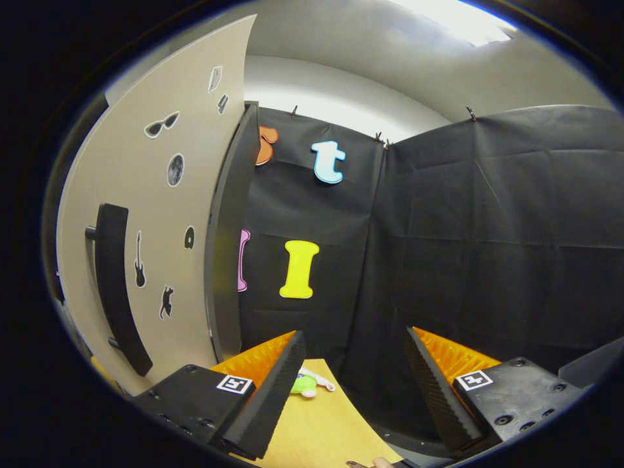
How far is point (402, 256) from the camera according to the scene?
0.865 metres

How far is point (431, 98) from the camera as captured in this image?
1.177 m

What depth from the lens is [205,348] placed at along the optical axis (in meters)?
0.339

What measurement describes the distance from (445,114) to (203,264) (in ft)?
6.879

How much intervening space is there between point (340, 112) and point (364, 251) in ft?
3.142

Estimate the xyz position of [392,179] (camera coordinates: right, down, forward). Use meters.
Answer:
(0.416, -0.337, 1.010)

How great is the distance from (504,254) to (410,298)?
1.477ft

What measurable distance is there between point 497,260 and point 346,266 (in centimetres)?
71.1

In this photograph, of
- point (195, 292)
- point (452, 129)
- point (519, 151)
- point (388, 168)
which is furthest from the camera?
point (388, 168)

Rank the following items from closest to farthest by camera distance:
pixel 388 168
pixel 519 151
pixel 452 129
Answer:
pixel 519 151, pixel 452 129, pixel 388 168

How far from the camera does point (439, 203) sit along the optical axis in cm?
73.8

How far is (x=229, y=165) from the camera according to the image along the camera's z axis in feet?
1.335

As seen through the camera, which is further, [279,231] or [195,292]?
[279,231]

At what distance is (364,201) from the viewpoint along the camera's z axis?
3.495 ft

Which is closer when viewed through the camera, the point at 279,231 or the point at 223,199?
the point at 223,199

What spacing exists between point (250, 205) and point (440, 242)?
0.816 m

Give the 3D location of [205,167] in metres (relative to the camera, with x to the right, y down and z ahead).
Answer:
(-0.193, -0.129, 0.315)

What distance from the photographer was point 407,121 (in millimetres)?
1215

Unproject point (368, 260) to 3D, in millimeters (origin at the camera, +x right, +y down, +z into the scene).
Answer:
(294, 161, 1046)

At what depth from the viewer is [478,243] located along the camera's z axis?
0.560 meters

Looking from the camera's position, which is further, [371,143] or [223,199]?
[371,143]

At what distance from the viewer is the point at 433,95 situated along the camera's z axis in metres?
1.133

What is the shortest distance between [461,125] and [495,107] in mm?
998
